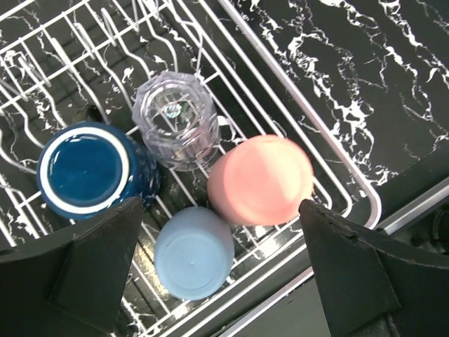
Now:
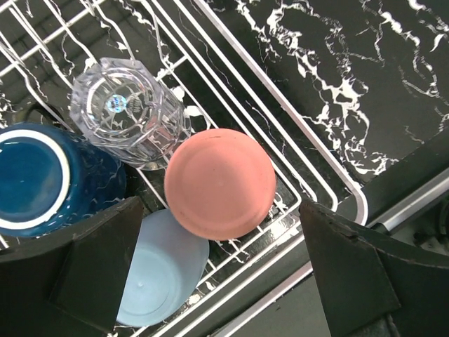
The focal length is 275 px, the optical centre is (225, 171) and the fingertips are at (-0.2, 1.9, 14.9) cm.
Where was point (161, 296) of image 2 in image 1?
[210, 274]
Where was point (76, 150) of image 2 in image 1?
[133, 148]
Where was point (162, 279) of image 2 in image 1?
[211, 259]
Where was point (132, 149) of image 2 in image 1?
[180, 150]
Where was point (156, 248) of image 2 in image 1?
[207, 233]
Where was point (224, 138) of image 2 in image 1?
[273, 142]
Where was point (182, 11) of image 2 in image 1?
[222, 32]
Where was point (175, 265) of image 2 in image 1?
[222, 247]
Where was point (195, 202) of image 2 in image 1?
[249, 194]
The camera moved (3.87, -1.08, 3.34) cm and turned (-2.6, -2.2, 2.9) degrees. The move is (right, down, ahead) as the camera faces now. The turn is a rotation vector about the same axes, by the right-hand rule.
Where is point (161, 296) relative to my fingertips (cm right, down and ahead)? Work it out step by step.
In image 1: (210, 274)
Lens distortion: small
With the camera's turn undone = (210, 274) rotated by (2.6, 2.2, -2.9) degrees = (226, 260)
Parallax in x = 226 - 161 = 65 px
Pixels from centre = 226 - 225 = 1 px
Depth = (focal length · move right - pixels from centre · move ahead) / parallax = (275 · 3.87 - 1 · 3.34) / 65 = (1064.25 - 3.34) / 65 = 1060.91 / 65 = 16.3 cm
Right of the camera = (x - centre x) · depth / focal length = (161 - 225) · 16.3 / 275 = -3.8 cm
Down from the camera = (y - centre y) · depth / focal length = (296 - 171) · 16.3 / 275 = 7.4 cm
From the fingertips = (right, down, depth) - fingertips = (-3.8, 7.4, 16.3) - (-0.2, 1.9, 14.9) = (-3.6, 5.5, 1.4) cm
Would closing now pinch that exact spot? no
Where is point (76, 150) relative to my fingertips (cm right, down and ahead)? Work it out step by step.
In image 1: (133, 148)
Lens distortion: small
With the camera's turn undone = (133, 148) rotated by (2.6, 2.2, -2.9) degrees = (143, 140)
Parallax in x = 143 - 76 = 67 px
Pixels from centre = 143 - 225 = -82 px
Depth = (focal length · move right - pixels from centre · move ahead) / parallax = (275 · 3.87 - (-82) · 3.34) / 67 = (1064.25 - (-273.88)) / 67 = 1338.13 / 67 = 20.0 cm
Right of the camera = (x - centre x) · depth / focal length = (76 - 225) · 20.0 / 275 = -10.8 cm
Down from the camera = (y - centre y) · depth / focal length = (150 - 171) · 20.0 / 275 = -1.5 cm
From the fingertips = (right, down, depth) - fingertips = (-10.8, -1.5, 20.0) - (-0.2, 1.9, 14.9) = (-10.6, -3.4, 5.1) cm
Would closing now pinch that exact spot? no
